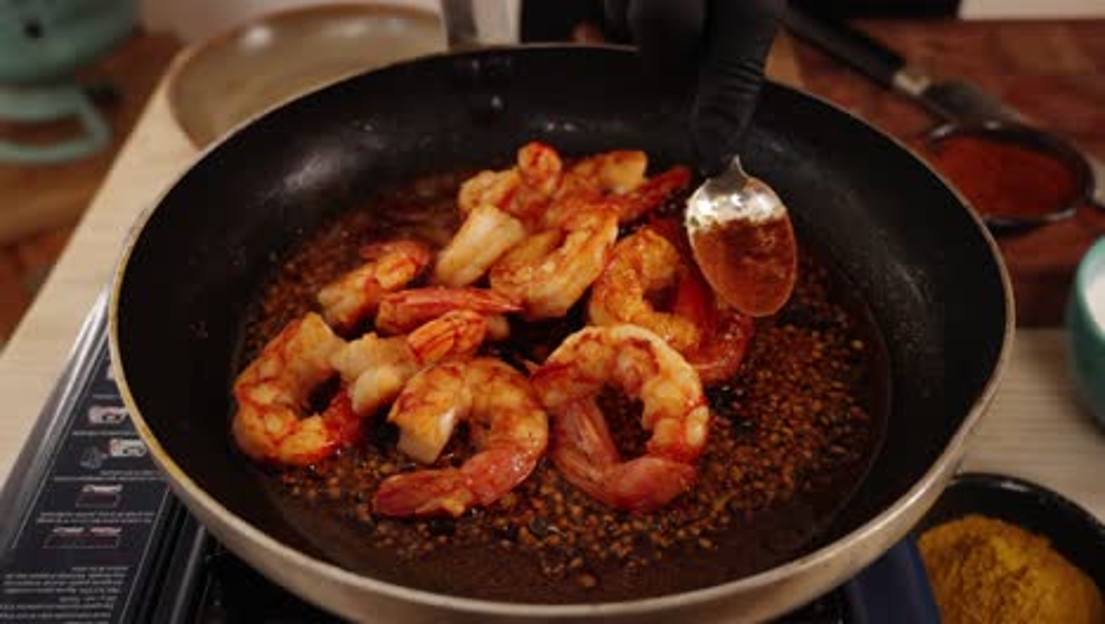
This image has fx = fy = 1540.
gripper aperture needed for the metal spoon at 742,242?
Options: 14.4 centimetres | 3.3 centimetres | 6.9 centimetres
3.3 centimetres
Give me the range from the camera to the small bowl of red spice at 1009,171.
Options: 59.4 centimetres | 37.2 centimetres
59.4 centimetres
Not the length, the width: how wide is the cooked shrimp at 591,429?
Options: 4.8 centimetres | 2.3 centimetres | 1.1 centimetres | 10.1 centimetres
4.8 centimetres
